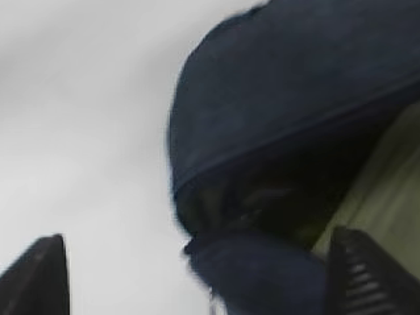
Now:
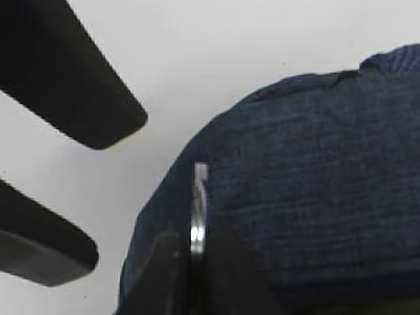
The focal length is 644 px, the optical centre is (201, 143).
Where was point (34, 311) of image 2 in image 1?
[147, 193]
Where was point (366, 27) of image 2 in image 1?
out of view
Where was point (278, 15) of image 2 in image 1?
out of view
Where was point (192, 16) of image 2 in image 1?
out of view
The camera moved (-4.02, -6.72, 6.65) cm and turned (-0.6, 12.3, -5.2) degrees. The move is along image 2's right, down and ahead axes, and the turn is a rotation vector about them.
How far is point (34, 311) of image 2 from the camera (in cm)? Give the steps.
Same point in image 1: (147, 193)
Lens distortion: small
Without the rotation = (147, 193) rotated by (0.6, -12.3, 5.2) degrees = (-1, 176)
Parallax in y = 176 - 311 = -135 px
Pixels from centre = 176 - 143 = 33 px
Depth = (focal length * move down - pixels from centre * move ahead) / parallax = (644 * (-6.72) - 33 * 6.65) / (-135) = (-4327.68 - 219.45) / (-135) = -4547.13 / (-135) = 33.7 cm
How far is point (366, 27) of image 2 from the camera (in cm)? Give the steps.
Same point in image 1: out of view, so can't triangulate
Estimated depth ≈ 48.2 cm
